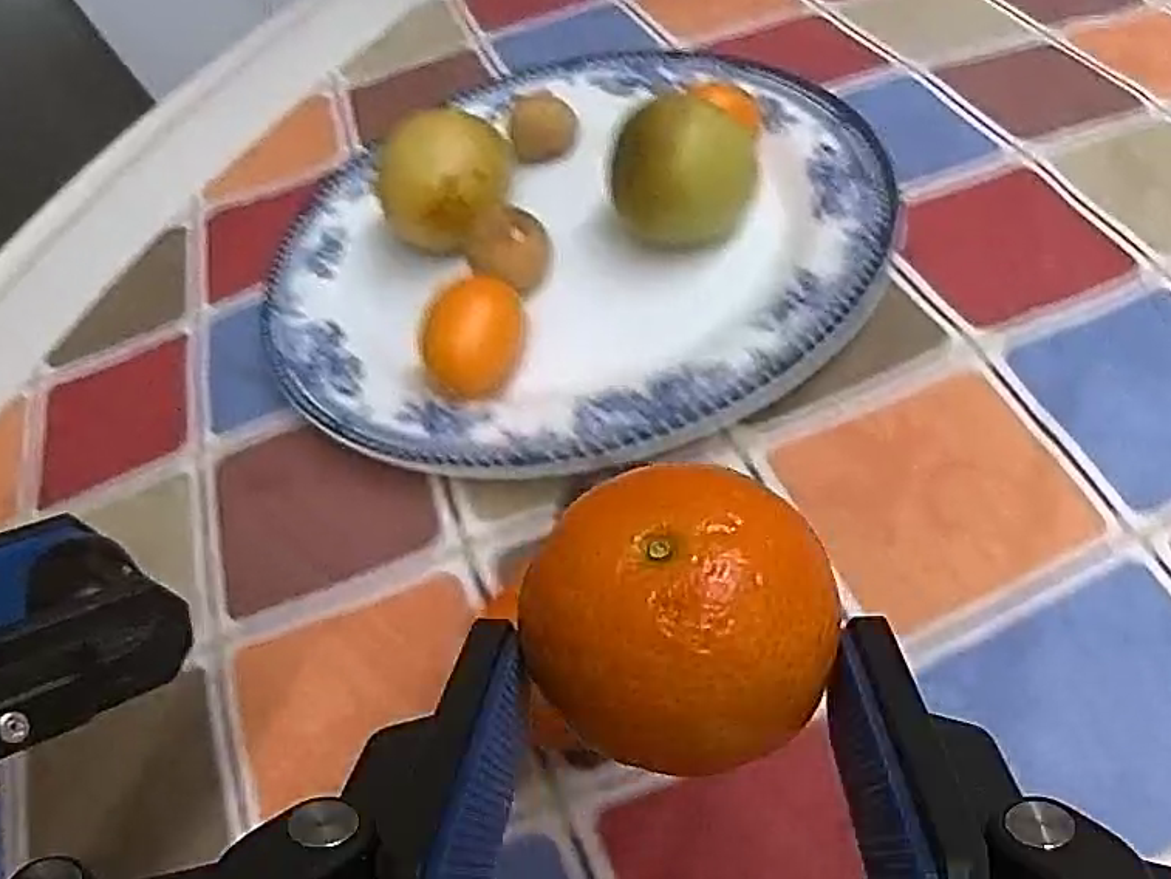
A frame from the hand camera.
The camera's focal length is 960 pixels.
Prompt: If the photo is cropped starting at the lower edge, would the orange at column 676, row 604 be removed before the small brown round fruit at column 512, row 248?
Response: Yes

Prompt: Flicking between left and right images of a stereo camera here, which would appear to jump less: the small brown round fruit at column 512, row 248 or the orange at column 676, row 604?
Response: The small brown round fruit

